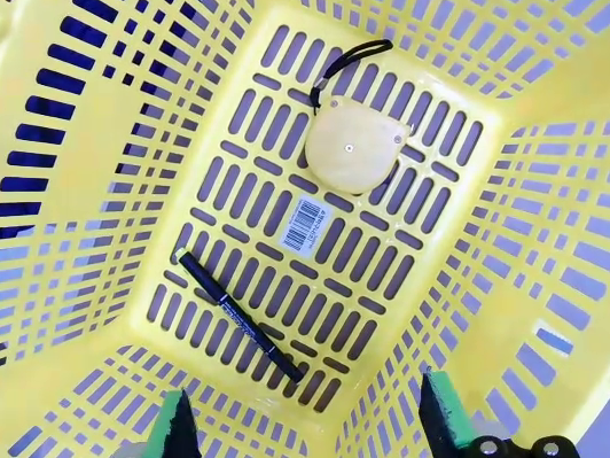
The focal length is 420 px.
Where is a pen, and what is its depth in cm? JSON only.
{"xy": [184, 257], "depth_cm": 30.1}
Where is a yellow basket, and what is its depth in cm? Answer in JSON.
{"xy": [140, 116], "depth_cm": 21.0}
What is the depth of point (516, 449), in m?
0.09
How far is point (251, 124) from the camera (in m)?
0.28
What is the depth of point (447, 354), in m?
0.21
